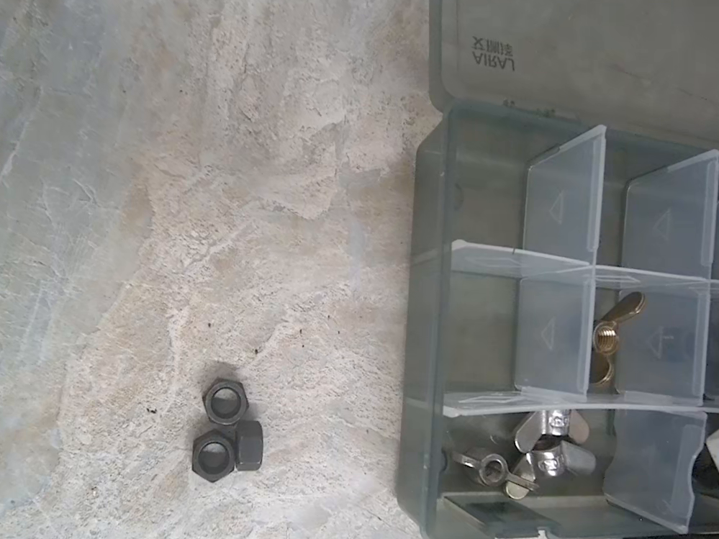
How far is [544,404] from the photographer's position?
243mm

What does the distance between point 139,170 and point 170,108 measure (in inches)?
1.30

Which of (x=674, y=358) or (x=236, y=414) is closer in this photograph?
(x=236, y=414)

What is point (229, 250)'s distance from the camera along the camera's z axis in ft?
0.804

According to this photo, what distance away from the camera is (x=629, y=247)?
0.323 m

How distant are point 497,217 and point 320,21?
0.461 feet

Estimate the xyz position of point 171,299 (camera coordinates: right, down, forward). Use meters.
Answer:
(-0.093, 0.015, 0.233)

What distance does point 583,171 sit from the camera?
0.865ft

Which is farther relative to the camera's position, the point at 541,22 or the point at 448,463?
the point at 541,22

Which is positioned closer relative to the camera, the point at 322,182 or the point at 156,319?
the point at 156,319

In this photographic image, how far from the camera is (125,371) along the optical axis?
0.221 metres

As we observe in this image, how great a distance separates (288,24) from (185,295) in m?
0.143

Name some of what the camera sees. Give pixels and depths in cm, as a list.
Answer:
- smoky-grey case (421, 336): 24.7 cm
- brass wing nut (612, 336): 30.9 cm

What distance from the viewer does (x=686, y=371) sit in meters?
0.272

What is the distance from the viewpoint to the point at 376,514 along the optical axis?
0.253 metres

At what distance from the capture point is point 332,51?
277 millimetres

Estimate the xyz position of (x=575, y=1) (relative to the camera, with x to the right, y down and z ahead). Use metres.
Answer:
(0.130, -0.149, 0.333)

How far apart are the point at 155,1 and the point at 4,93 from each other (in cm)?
8.1
